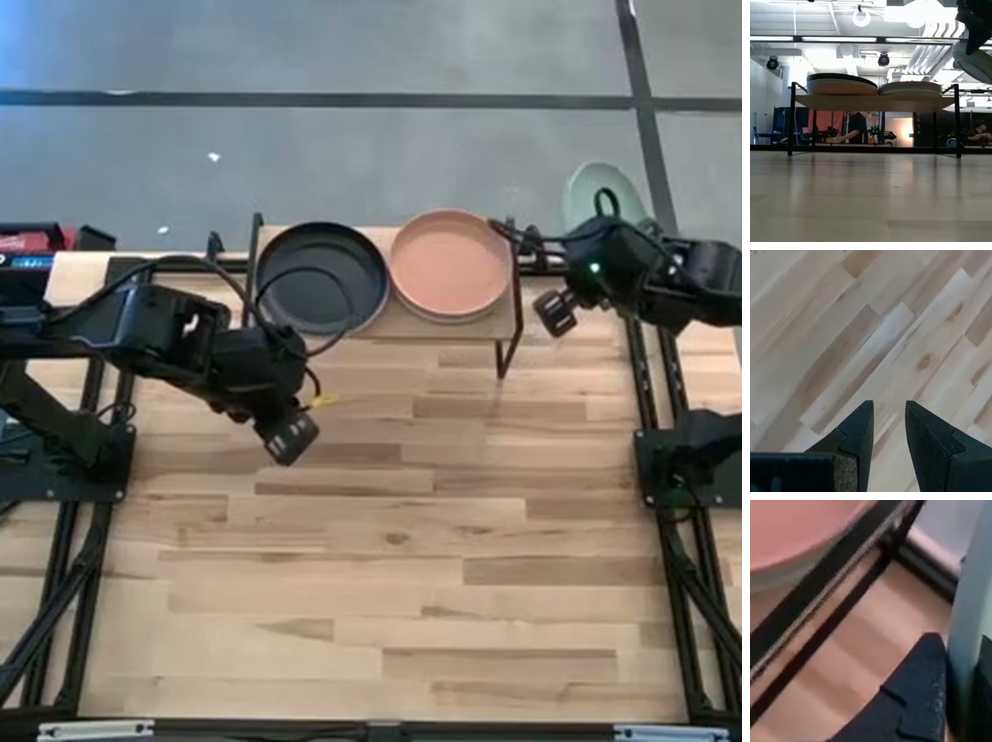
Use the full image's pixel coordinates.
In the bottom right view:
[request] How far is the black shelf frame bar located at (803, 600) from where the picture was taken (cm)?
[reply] about 20.7cm
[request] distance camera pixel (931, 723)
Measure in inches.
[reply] about 2.5in
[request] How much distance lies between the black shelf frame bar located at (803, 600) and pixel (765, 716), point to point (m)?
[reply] about 0.182m
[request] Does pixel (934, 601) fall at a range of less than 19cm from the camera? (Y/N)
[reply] N
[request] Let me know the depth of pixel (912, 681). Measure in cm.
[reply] about 7.8cm
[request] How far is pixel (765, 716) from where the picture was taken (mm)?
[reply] about 361mm
